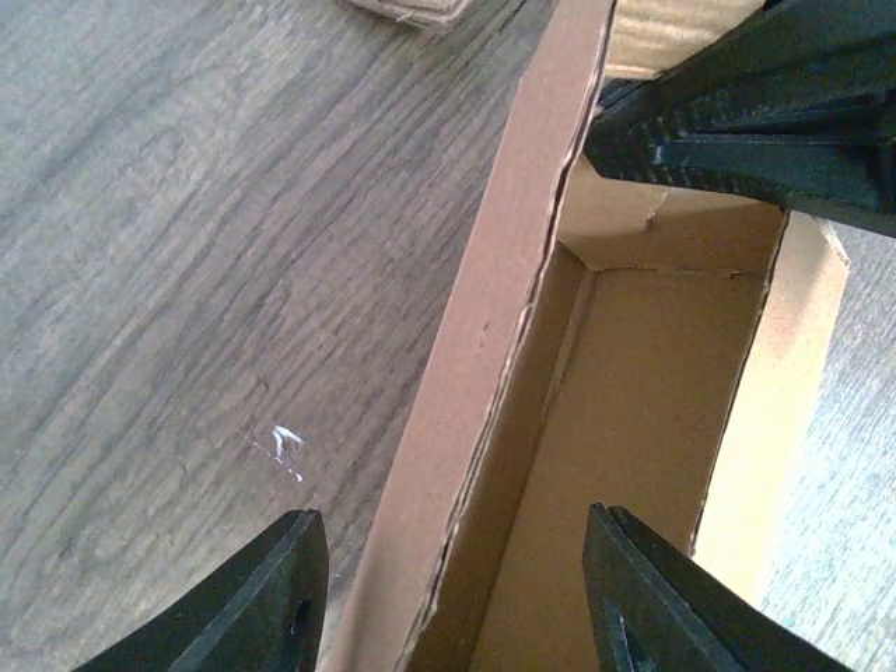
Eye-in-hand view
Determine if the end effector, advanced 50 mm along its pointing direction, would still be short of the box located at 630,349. Yes.
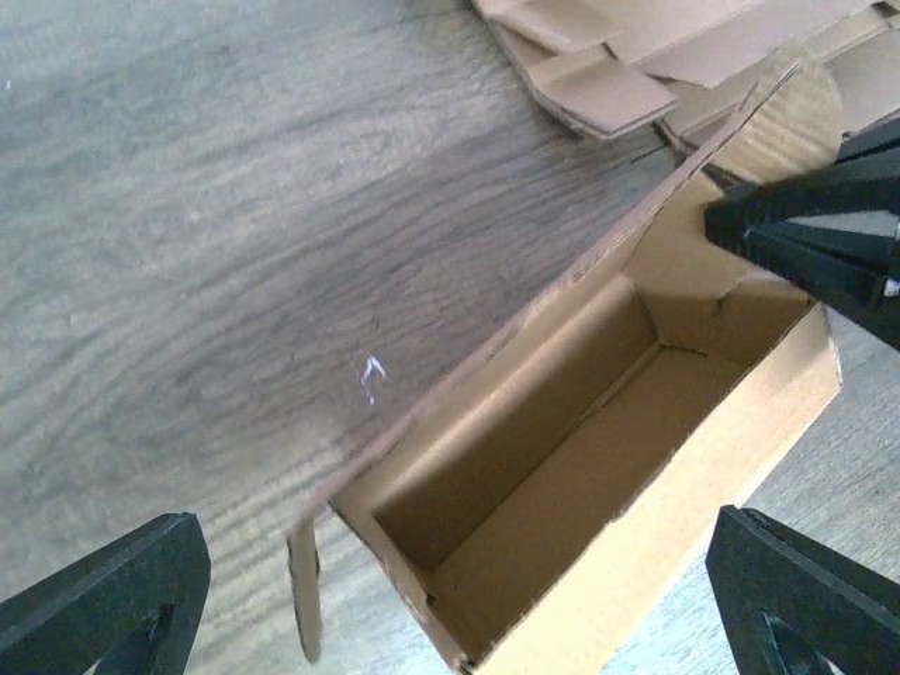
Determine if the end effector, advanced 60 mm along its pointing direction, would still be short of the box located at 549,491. Yes.
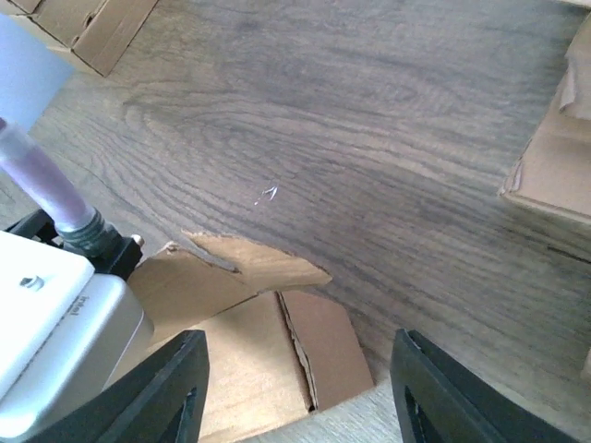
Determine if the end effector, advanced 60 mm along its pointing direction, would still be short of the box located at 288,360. No.
